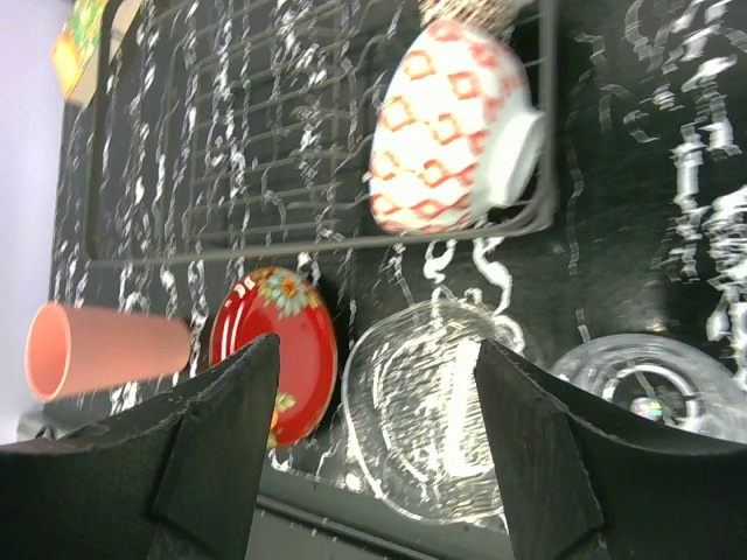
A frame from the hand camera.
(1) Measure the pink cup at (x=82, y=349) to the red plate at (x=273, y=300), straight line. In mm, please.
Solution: roughly 168 mm
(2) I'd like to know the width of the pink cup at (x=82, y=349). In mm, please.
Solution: roughly 75 mm
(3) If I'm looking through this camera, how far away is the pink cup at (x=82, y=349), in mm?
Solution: roughly 392 mm
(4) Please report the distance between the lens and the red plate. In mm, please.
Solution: roughly 420 mm
